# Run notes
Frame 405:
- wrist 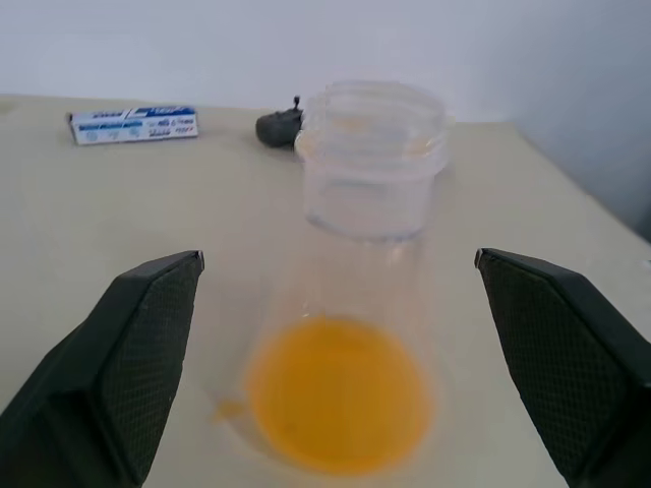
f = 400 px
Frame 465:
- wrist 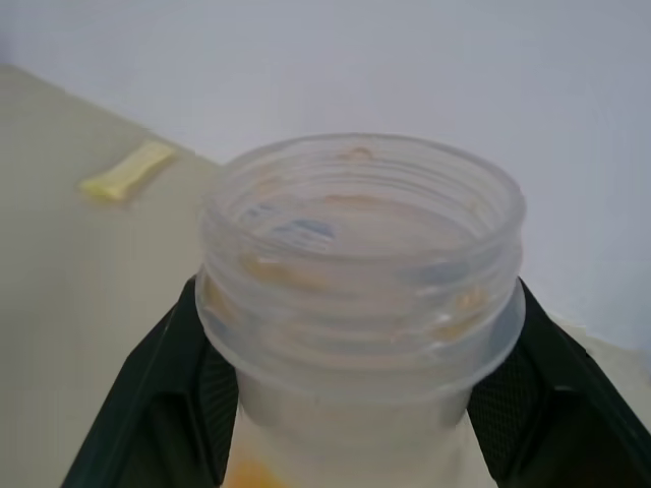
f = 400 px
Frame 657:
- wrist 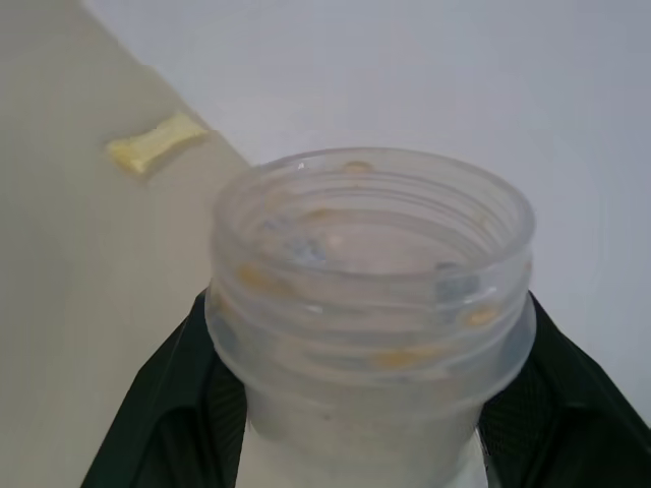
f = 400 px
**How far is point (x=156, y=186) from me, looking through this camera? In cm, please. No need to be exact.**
45 cm

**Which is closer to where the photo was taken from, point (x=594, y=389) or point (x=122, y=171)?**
point (x=594, y=389)

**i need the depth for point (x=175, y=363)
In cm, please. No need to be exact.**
6 cm

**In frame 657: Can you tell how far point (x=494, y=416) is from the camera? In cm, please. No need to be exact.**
7 cm

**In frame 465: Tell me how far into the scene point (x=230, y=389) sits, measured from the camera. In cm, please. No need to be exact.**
7 cm

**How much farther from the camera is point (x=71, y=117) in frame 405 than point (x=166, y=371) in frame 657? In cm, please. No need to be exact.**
44 cm

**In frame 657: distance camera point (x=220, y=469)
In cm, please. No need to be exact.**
7 cm

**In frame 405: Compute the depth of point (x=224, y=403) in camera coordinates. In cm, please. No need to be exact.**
21 cm

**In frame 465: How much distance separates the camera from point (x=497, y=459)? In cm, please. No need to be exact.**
7 cm

